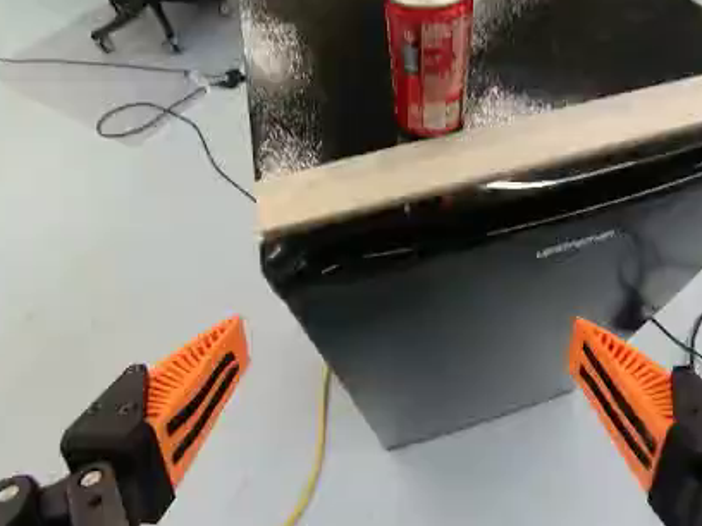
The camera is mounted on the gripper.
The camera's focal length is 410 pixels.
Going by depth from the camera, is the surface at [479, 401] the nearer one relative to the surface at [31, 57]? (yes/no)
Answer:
yes
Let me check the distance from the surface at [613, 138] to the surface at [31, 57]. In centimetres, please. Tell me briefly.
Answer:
Roughly 263.5 centimetres.
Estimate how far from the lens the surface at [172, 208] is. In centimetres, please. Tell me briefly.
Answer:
141.5 centimetres from the camera.
